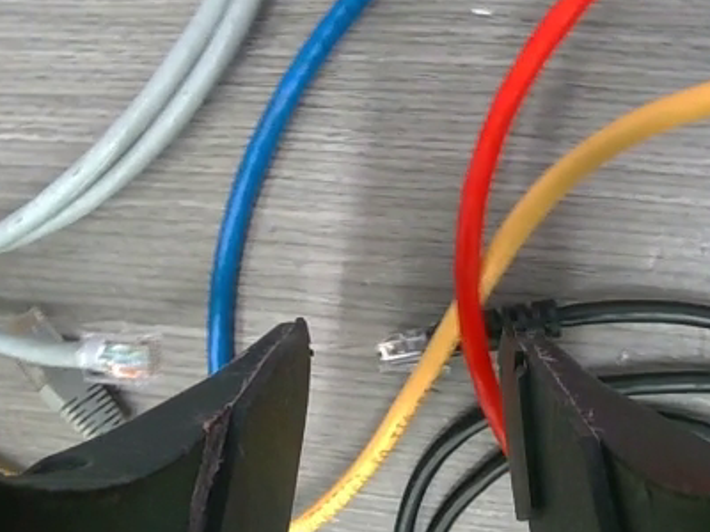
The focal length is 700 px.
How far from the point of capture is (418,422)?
0.184m

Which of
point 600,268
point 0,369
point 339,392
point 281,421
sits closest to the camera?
point 281,421

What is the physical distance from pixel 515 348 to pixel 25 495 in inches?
4.23

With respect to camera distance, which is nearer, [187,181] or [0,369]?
[187,181]

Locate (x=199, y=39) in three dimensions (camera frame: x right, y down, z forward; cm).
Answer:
(-3.7, -5.4, 17.1)

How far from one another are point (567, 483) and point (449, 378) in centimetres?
8.8

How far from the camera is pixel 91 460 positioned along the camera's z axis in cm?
8.0

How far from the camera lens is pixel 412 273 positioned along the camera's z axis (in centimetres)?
17.8

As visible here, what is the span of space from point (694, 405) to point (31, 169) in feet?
0.619

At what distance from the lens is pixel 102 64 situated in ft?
0.630

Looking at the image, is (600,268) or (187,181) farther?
(187,181)

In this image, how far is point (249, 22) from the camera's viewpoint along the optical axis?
16.9cm

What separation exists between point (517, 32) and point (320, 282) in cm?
8.0

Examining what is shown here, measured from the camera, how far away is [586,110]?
0.159 meters

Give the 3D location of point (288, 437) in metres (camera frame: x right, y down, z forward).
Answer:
(-0.012, 0.031, 0.130)

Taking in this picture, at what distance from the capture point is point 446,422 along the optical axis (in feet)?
0.596

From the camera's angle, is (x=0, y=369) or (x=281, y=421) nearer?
(x=281, y=421)

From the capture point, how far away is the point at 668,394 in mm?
163

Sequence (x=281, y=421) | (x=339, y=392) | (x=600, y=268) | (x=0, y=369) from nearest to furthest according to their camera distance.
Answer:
(x=281, y=421), (x=600, y=268), (x=339, y=392), (x=0, y=369)

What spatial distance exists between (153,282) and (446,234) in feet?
0.274

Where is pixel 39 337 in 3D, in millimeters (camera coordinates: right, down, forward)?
(-89, 20, 206)

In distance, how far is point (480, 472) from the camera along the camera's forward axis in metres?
0.180
